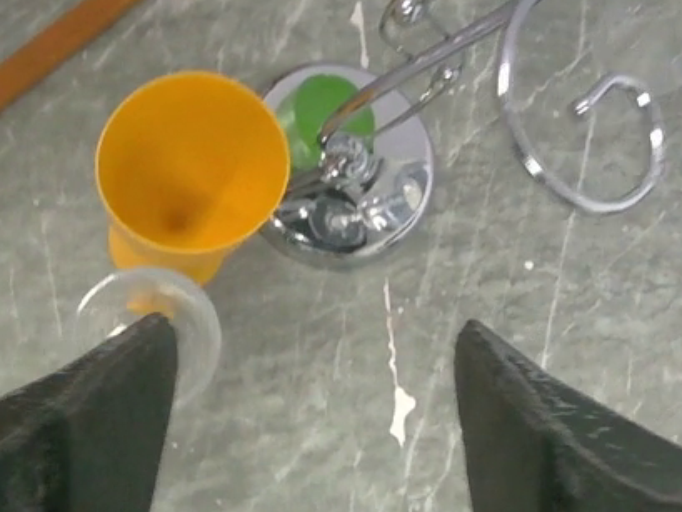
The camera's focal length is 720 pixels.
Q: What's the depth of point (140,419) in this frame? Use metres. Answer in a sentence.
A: The camera sees point (140,419) at a depth of 0.119 metres.
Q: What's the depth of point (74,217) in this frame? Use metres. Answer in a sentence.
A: The camera sees point (74,217) at a depth of 0.452 metres.
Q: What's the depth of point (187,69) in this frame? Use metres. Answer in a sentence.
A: The camera sees point (187,69) at a depth of 0.491 metres.
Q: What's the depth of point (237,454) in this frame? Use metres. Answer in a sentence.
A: The camera sees point (237,454) at a depth of 0.456 metres.
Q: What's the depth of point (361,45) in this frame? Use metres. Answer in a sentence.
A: The camera sees point (361,45) at a depth of 0.537 metres.
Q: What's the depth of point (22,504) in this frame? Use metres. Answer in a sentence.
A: The camera sees point (22,504) at a depth of 0.075 metres.
